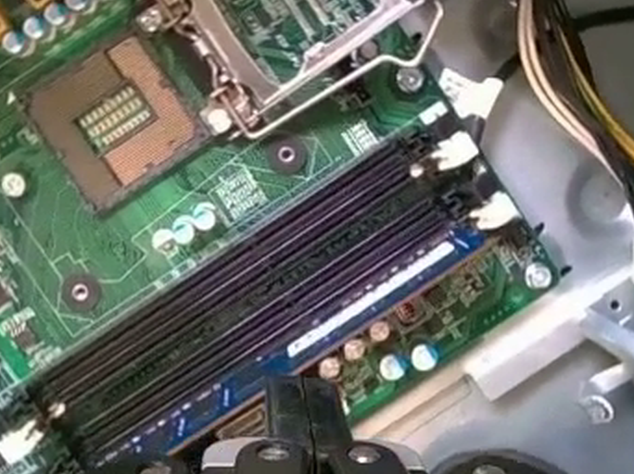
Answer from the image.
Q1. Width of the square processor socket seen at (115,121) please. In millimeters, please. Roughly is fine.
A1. I'd put it at 39 mm.

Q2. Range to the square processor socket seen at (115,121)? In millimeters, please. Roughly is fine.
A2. Roughly 219 mm.

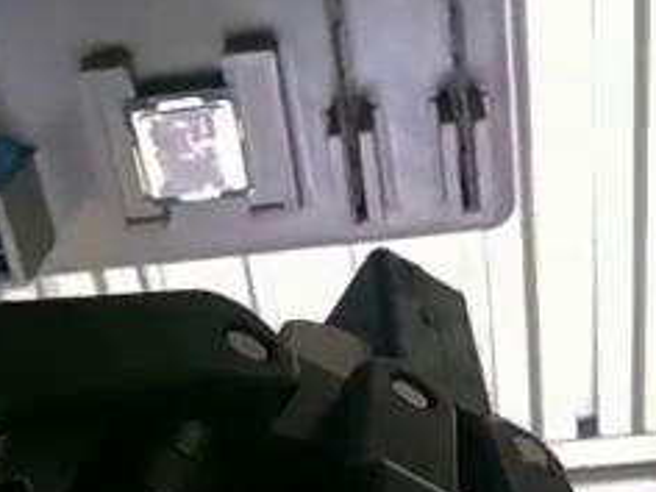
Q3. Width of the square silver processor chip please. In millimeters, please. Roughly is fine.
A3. I'd put it at 34 mm.

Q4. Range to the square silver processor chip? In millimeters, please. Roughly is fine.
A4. Roughly 354 mm.

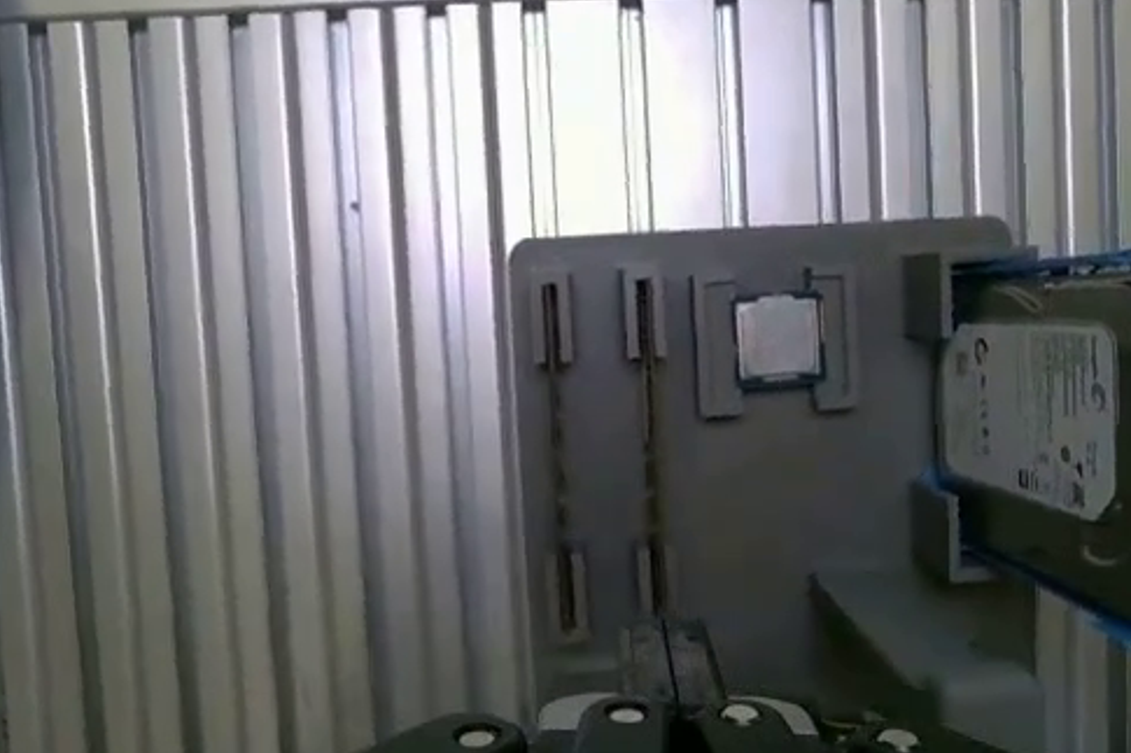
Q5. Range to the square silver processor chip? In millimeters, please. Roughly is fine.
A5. Roughly 364 mm.

